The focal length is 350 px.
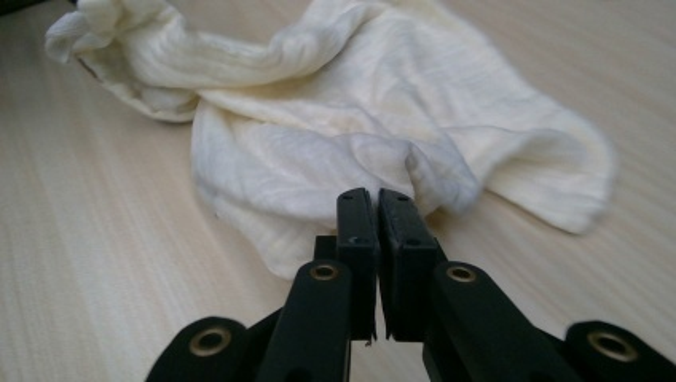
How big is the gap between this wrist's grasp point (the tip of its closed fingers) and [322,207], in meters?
0.014

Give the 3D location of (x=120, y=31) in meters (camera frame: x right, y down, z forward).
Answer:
(-0.105, -0.077, 0.166)

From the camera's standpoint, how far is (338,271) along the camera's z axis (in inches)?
2.68

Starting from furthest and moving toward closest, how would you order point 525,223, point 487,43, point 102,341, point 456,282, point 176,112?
1. point 487,43
2. point 176,112
3. point 525,223
4. point 102,341
5. point 456,282

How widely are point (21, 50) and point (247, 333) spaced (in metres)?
0.306

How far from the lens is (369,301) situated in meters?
0.073

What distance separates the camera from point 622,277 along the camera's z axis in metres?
0.150

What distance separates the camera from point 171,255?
6.33 inches

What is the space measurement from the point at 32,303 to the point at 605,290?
0.817 feet

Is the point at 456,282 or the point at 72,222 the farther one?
the point at 72,222

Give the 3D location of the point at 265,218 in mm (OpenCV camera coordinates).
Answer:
(-28, 11, 137)

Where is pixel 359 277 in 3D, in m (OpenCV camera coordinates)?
(0.005, 0.018, 0.072)

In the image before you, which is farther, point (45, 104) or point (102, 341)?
point (45, 104)

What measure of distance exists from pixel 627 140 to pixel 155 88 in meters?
0.260

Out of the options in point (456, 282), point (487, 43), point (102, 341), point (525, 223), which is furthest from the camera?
point (487, 43)

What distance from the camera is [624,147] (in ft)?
0.611

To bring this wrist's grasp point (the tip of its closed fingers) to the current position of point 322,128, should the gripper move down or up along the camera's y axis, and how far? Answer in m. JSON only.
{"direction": "up", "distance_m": 0.038}

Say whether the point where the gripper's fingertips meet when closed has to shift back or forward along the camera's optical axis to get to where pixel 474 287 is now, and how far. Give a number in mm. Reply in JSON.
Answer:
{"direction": "back", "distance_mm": 49}

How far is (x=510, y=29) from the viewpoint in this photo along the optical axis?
9.45 inches

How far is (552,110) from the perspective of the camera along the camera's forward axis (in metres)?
0.191

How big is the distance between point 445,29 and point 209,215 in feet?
0.637

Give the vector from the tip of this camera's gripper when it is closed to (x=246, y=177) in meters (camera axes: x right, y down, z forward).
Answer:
(-0.046, -0.012, 0.027)

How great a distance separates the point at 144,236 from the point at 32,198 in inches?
2.74

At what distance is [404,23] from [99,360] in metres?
0.251

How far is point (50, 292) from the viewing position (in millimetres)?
154

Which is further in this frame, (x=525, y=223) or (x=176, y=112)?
(x=176, y=112)

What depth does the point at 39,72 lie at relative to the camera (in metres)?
0.231
